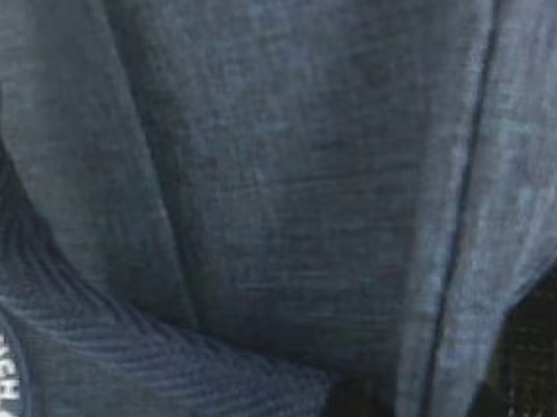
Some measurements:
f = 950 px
What's the z-distance of the spot at (334, 256) from the camera? I need it in centimeters. -> 12.2 centimeters.
How far does the camera sit from the spot at (361, 394)? I need it in centimeters. -> 11.7 centimeters.
please estimate depth for the spot at (361, 227)
I need it in centimeters. -> 11.9 centimeters.
How far does the spot at (491, 249) sit from the spot at (257, 144)? I need it in centimeters. -> 4.1 centimeters.
